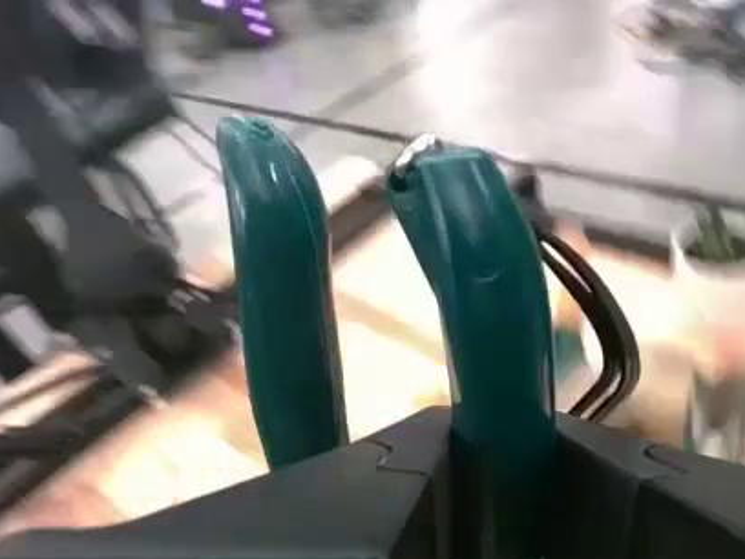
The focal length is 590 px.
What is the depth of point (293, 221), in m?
0.09
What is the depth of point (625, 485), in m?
0.07
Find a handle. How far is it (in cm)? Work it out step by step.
Pixel: (282, 247)
Edge pixels: (237, 295), (332, 283)
Apparent span = sqrt((332 - 237)**2 + (295 - 283)**2) = 96 px
Actual span ~ 1.5 cm
Depth = focal length * actual span / apparent span = 590 * 1.5 / 96 = 9.2 cm
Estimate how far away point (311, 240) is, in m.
0.09
